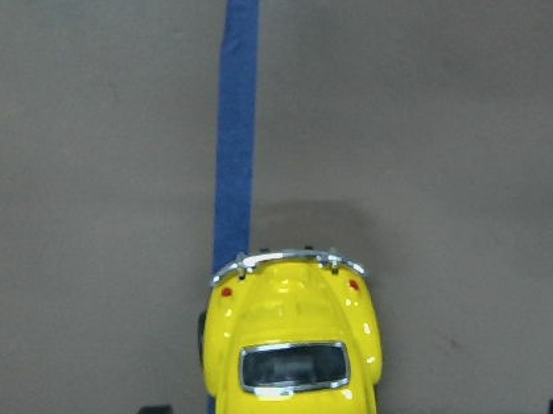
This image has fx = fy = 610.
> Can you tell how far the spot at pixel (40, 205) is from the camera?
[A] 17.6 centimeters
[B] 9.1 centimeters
A
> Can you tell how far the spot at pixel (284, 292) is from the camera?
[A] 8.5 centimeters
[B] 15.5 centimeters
B
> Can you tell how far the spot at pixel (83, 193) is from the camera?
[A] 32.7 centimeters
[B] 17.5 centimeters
B
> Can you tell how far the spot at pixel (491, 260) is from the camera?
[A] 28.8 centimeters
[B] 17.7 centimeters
B
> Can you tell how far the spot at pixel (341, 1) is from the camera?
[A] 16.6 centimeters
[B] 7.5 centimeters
A
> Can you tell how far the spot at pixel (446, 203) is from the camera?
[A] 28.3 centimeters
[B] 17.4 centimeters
B
